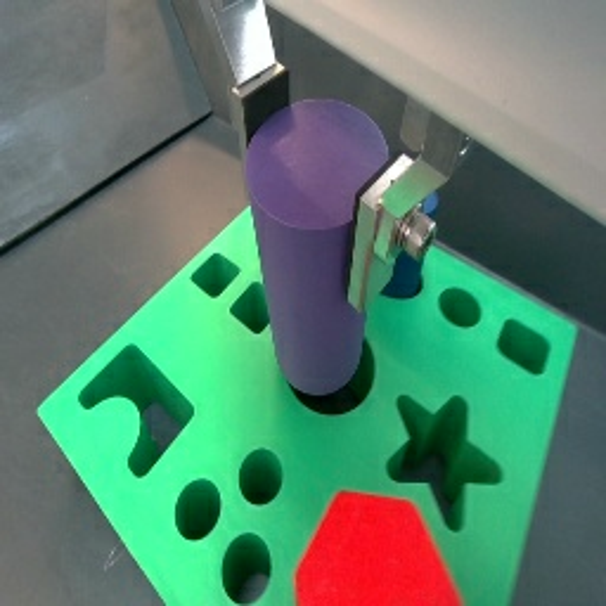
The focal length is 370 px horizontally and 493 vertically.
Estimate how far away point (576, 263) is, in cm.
27.7
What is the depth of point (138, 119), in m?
0.426
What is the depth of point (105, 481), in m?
0.181
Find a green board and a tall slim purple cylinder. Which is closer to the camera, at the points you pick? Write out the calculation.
Green board: pixel (465, 377), depth ≈ 20.8 cm
Tall slim purple cylinder: pixel (308, 164), depth ≈ 13.0 cm
Depths: 13.0 < 20.8
Answer: tall slim purple cylinder
